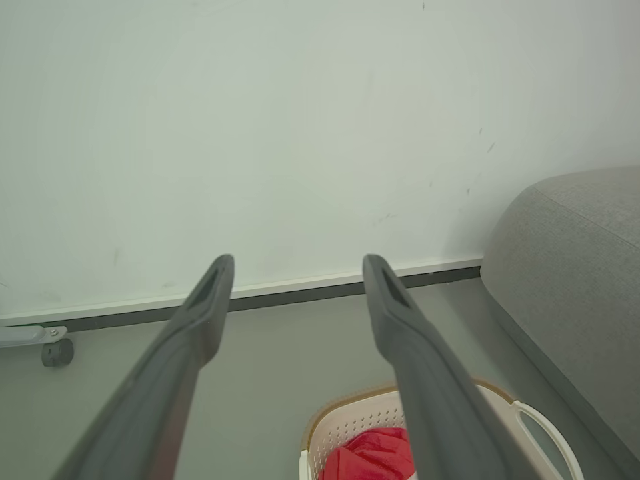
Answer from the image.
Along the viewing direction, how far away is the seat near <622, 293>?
Approx. 420 mm.

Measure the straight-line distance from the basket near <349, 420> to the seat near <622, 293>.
Approx. 397 mm.

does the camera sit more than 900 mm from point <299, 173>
No.

